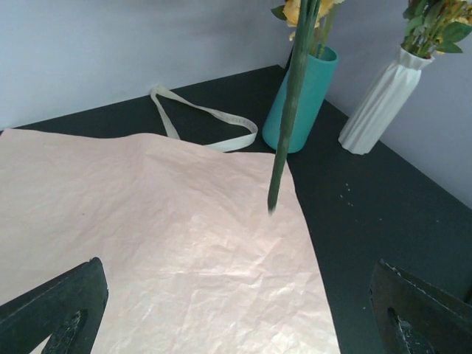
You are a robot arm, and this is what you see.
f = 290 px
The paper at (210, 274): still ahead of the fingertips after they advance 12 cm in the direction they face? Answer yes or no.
yes

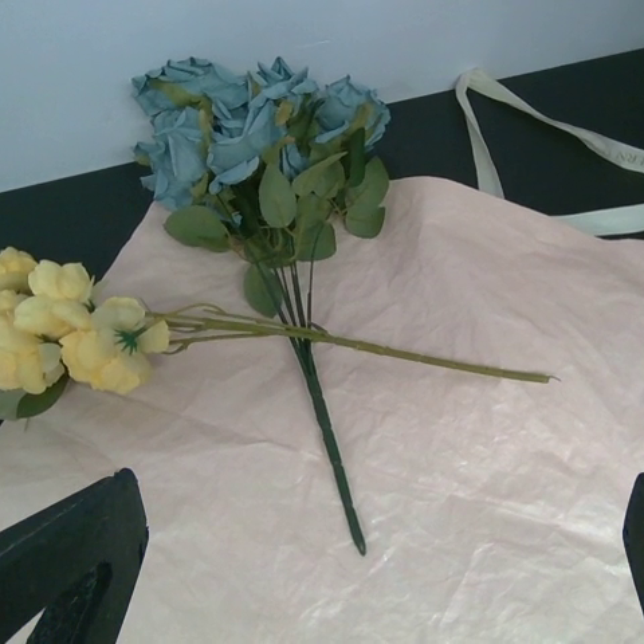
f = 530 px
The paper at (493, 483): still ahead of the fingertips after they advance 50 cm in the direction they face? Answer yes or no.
no

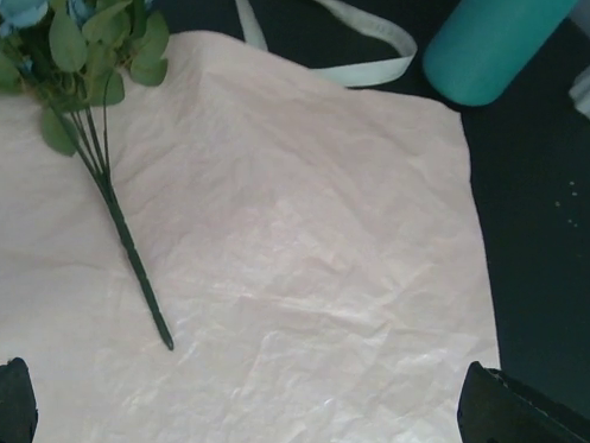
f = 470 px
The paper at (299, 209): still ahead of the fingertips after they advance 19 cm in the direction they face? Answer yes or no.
yes

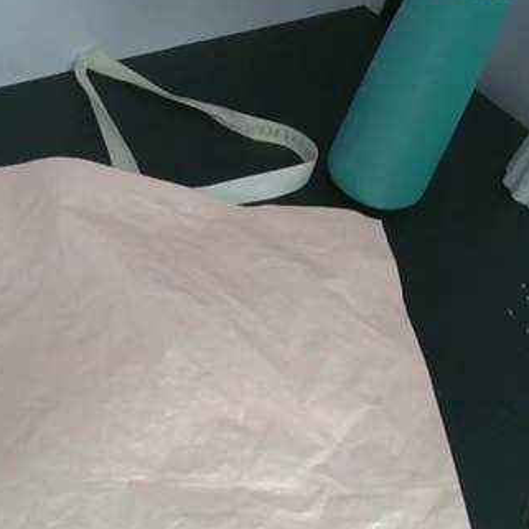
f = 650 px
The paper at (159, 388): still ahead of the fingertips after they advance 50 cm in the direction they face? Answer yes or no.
no

